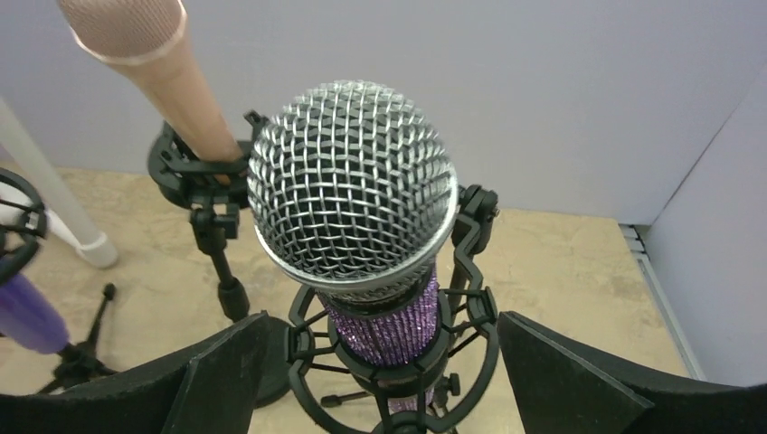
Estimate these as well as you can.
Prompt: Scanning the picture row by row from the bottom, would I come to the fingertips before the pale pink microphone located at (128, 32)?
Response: Yes.

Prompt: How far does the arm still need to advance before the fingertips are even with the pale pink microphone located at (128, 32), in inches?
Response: About 3.8in.

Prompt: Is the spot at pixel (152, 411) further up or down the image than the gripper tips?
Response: Down.

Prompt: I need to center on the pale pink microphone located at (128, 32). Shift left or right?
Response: Left.

